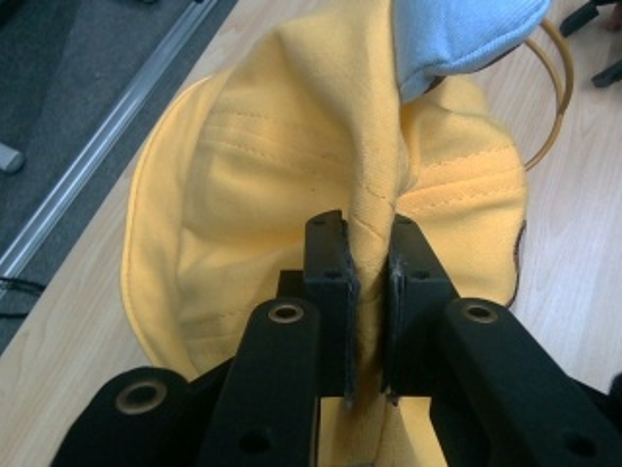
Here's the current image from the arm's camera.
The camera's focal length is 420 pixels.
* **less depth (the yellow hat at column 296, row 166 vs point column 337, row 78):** point column 337, row 78
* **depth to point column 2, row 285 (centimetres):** 118
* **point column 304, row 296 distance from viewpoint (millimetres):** 81
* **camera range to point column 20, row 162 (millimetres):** 1312
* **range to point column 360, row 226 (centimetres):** 9
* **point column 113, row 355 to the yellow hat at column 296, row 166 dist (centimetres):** 37
